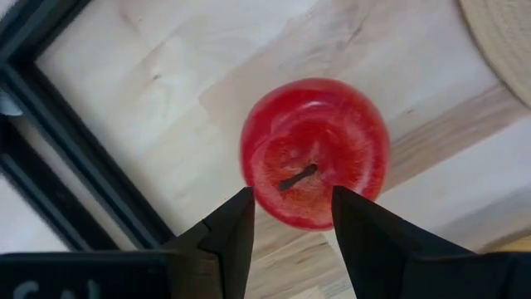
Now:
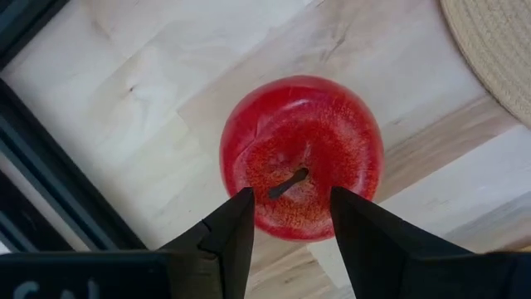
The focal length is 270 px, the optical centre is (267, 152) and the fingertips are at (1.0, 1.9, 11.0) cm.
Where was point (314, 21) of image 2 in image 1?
[331, 11]
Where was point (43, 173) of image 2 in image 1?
[77, 155]
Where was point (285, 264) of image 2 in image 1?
[299, 245]
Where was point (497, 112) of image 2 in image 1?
[510, 102]
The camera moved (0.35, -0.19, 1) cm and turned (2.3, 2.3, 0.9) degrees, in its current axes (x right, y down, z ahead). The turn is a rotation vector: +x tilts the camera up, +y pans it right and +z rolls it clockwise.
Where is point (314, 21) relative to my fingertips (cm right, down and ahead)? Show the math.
In image 1: (331, 11)
Lens distortion: small
Corrected for the turn = (331, 11) rotated by (-2.3, -2.3, -0.9) degrees = (316, 25)
Parallax in y = 25 - 21 = 4 px, too small to triangulate
Estimated depth ≈ 16.0 cm
Right of the camera = (x - centre x) × depth / focal length = (314 - 267) × 16.0 / 270 = 2.8 cm
Down from the camera = (y - centre y) × depth / focal length = (21 - 152) × 16.0 / 270 = -7.8 cm
Offset = (right, down, depth) - fingertips = (2.8, -7.8, 16.0) - (1.0, 1.9, 11.0) = (1.8, -9.7, 5.0) cm
If I closed now, would that point be between the fingertips? no
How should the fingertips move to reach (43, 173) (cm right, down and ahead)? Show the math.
In image 1: (77, 155)
Lens distortion: small
Corrected for the turn = (77, 155) rotated by (-2.3, -2.3, -0.9) degrees = (60, 169)
Parallax in x = 60 - 43 = 17 px
Pixels from centre = 60 - 267 = -207 px
Depth = (focal length × move right - pixels from centre × move ahead) / parallax = (270 × 0.35 - (-207) × 1) / 17 = (94.5 - (-207)) / 17 = 301.5 / 17 = 17.7 cm
Right of the camera ≈ -14.9 cm
Down from the camera ≈ 1.4 cm
Offset = (right, down, depth) - fingertips = (-14.9, 1.4, 17.7) - (1.0, 1.9, 11.0) = (-15.9, -0.5, 6.7) cm
If I closed now, would that point be between the fingertips? no
